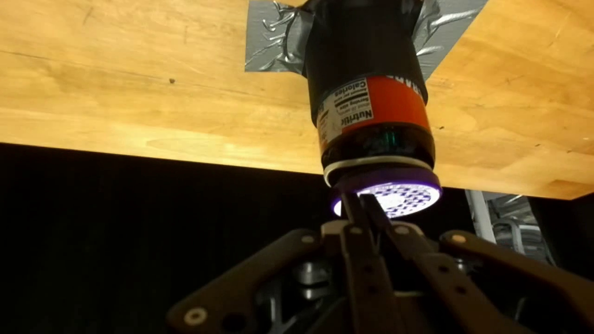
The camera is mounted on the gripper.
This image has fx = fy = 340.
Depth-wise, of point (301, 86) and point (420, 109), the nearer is point (420, 109).
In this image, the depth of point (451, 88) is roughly 32.2cm.
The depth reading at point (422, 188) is 18.3cm.
